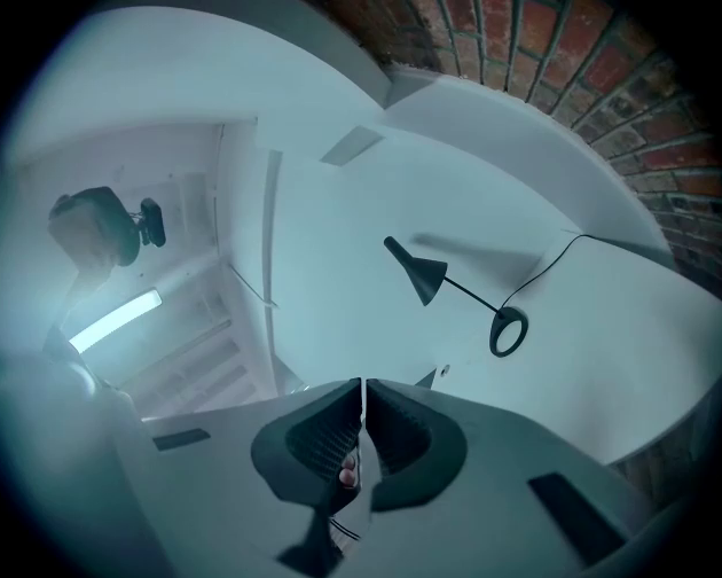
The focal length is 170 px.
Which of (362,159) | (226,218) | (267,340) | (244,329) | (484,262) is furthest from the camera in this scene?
(244,329)

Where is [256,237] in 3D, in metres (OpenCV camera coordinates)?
(-0.740, -0.362, 1.095)

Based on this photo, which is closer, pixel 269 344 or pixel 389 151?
pixel 389 151

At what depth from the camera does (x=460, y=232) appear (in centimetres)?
51.4

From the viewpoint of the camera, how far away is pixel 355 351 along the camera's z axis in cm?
106.2

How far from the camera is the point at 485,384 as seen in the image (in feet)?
1.213

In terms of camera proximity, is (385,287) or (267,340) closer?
(385,287)

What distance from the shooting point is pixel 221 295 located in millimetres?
2203

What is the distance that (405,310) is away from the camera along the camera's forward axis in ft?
2.465

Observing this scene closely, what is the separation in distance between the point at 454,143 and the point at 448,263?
0.378 m

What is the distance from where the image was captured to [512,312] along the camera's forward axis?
1.351ft

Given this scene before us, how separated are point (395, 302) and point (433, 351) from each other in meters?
0.298

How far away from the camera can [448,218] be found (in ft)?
1.699

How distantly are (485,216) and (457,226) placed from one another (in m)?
0.095

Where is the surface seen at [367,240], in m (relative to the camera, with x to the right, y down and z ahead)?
(0.027, -0.207, 0.719)

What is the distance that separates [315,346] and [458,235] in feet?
4.068

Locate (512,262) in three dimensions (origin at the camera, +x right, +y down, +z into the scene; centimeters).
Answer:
(49.1, -9.0, 45.0)

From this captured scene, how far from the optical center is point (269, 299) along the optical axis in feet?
4.687

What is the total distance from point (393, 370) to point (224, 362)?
3.849 m

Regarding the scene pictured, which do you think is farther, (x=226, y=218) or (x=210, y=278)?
(x=210, y=278)

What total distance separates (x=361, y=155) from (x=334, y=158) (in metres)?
0.112

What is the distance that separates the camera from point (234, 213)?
117.1cm

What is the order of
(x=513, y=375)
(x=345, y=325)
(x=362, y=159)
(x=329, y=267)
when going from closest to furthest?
(x=513, y=375) → (x=362, y=159) → (x=329, y=267) → (x=345, y=325)
